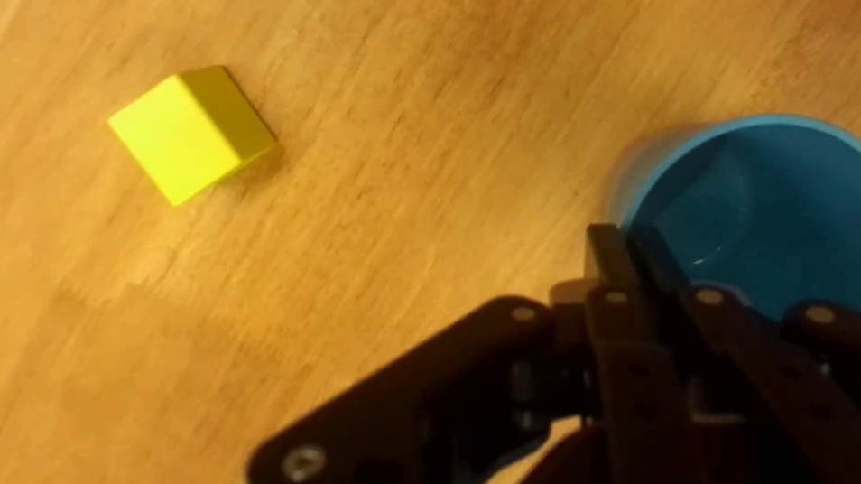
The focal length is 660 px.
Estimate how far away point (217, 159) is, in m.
0.213
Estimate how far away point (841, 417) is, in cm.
8.8
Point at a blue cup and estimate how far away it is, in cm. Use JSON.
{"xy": [756, 198], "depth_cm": 23.0}
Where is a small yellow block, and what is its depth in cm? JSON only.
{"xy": [191, 130], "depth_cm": 21.1}
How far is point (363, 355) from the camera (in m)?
0.261
